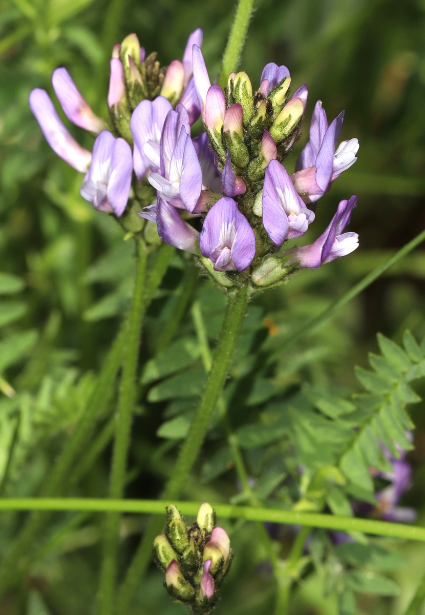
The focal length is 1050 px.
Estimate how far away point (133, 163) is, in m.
0.143
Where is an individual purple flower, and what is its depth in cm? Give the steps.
Pixel: (177, 163)
Edge pixels: (177, 105), (181, 206)
Size in pixels = sqrt((181 - 177)^2 + (206 - 105)^2) = 101 px
True size ≈ 1.2 cm
Depth = focal length * true size / size in pixels = 1050 * 1.2 / 101 = 12.5 cm
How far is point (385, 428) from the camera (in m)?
0.161
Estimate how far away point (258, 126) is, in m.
0.128
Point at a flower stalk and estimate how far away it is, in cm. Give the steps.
Pixel: (193, 435)
Edge pixels: (124, 610), (247, 285)
Size in pixels = sqrt((247 - 124)^2 + (610 - 285)^2) = 347 px
True size ≈ 4.8 cm
Depth = focal length * true size / size in pixels = 1050 * 4.8 / 347 = 14.5 cm
